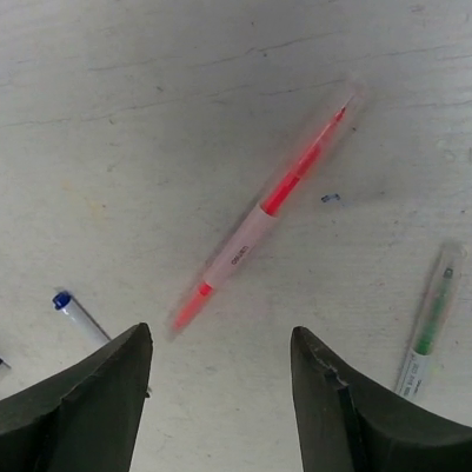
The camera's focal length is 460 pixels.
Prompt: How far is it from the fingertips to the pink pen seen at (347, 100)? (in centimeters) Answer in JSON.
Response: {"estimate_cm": 8.6}

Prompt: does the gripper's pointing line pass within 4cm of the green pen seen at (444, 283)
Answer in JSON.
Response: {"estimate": false}

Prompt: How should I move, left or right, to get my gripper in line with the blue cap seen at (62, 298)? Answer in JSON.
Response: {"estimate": "left"}

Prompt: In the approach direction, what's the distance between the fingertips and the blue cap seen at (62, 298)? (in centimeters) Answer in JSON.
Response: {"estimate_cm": 6.8}

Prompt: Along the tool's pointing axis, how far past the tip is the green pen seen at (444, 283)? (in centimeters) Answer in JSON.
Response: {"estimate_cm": 3.5}

